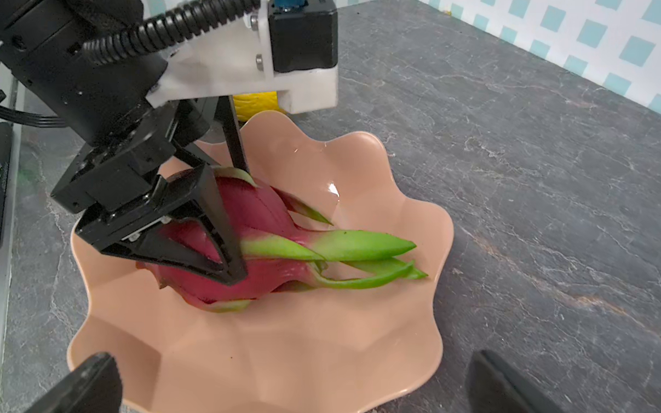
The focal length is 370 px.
Depth to the surface at (x=178, y=406), please. I need it in meters. Digits only.
=> 0.194
Which object has the greater depth, the surface at (x=207, y=18) or the surface at (x=469, y=208)?
=> surface at (x=469, y=208)
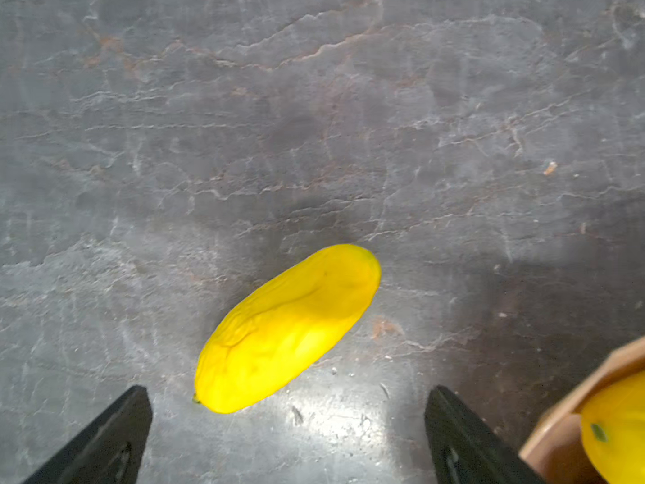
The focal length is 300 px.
Depth to the surface at (x=510, y=33), please. I need it in meters. Digits only.
=> 0.204
Which object has the greater depth, the surface at (x=287, y=424) or the surface at (x=482, y=449)?
=> surface at (x=287, y=424)
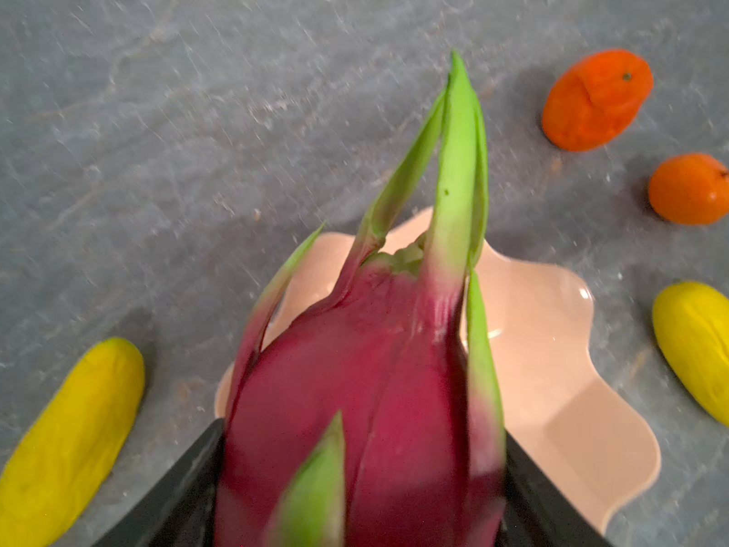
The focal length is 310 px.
Depth to the surface at (x=543, y=482), please. I need it in meters. Digits only.
=> 0.072
Which object has the greater depth, the surface at (x=619, y=417) or the surface at (x=53, y=85)?
=> surface at (x=53, y=85)
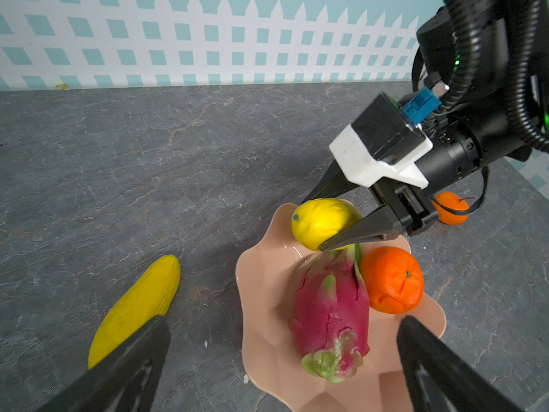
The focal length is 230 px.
Depth to the surface at (x=72, y=253), please. I need it in meters. Digits only.
=> 0.314
Which object has the greater depth, the surface at (x=121, y=154) or the surface at (x=405, y=47)?
=> surface at (x=405, y=47)
